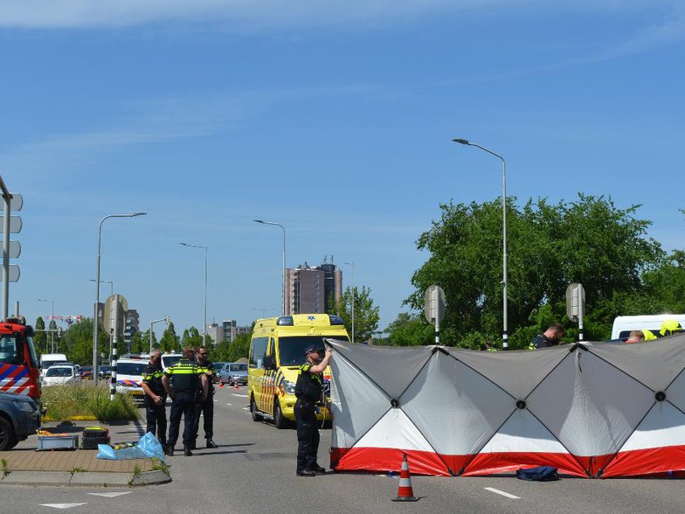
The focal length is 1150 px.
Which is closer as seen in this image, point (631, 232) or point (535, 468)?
point (535, 468)

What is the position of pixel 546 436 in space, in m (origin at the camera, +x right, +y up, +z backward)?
(2.79, -2.45, -15.54)

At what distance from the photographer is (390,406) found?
1627 centimetres

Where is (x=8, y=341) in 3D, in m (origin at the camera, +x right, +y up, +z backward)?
(-7.25, -1.84, -24.92)

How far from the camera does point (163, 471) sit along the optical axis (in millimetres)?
15547

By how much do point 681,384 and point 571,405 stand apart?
148 cm

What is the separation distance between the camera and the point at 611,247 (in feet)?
179

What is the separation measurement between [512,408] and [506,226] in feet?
117

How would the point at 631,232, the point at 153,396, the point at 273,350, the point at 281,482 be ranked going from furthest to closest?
the point at 631,232 → the point at 273,350 → the point at 153,396 → the point at 281,482

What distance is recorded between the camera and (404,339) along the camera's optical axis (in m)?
67.5

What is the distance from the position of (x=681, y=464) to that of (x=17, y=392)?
1388 centimetres

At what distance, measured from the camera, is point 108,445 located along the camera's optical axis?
17.6 m

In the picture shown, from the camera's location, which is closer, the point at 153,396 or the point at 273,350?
the point at 153,396

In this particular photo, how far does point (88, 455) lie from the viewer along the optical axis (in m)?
17.5

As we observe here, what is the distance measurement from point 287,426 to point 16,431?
787cm

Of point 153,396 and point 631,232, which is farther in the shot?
point 631,232

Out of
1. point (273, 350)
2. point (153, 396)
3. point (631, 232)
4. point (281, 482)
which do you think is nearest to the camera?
point (281, 482)

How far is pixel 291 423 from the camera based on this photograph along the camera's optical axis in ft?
85.1

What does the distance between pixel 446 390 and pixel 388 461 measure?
130cm

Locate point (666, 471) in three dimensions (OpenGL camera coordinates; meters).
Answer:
(4.30, -2.85, -15.07)

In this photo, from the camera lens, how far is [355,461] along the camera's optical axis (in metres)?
16.1

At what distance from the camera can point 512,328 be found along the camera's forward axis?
54400mm

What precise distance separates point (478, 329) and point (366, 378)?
40506 mm
